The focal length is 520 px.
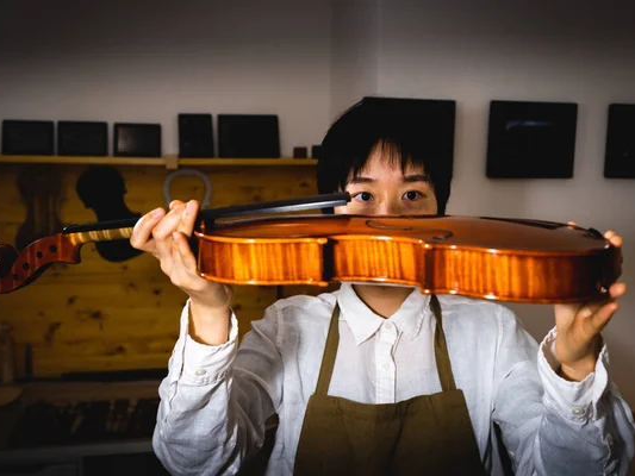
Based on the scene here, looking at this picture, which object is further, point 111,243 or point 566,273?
point 111,243

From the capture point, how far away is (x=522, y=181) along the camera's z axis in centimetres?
230

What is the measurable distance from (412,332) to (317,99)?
5.94ft

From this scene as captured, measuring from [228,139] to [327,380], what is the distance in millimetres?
1650

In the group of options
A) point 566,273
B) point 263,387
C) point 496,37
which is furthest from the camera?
point 496,37

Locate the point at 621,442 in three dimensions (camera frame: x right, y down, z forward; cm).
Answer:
(51, 34, 90)

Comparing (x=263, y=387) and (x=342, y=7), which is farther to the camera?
(x=342, y=7)

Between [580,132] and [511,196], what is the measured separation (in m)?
0.44

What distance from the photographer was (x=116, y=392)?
250cm

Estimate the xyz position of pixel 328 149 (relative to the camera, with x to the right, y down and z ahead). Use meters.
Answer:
(0.03, -0.21, 1.24)

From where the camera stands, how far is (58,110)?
97.7 inches

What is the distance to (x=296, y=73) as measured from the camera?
273 cm

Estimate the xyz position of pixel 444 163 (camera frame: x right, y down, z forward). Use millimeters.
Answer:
(305, -178, 1263)

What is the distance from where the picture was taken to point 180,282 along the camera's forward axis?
860mm

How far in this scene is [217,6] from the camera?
2.62 m

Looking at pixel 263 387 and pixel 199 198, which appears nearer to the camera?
pixel 263 387

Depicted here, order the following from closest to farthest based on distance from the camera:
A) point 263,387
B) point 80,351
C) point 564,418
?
point 564,418, point 263,387, point 80,351

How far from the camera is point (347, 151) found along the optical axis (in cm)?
121

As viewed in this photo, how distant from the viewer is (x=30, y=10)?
8.00 feet

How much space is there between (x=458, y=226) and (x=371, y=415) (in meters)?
0.52

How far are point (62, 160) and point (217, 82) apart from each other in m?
0.84

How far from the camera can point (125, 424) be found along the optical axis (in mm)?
2202

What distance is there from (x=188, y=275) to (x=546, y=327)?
6.46ft
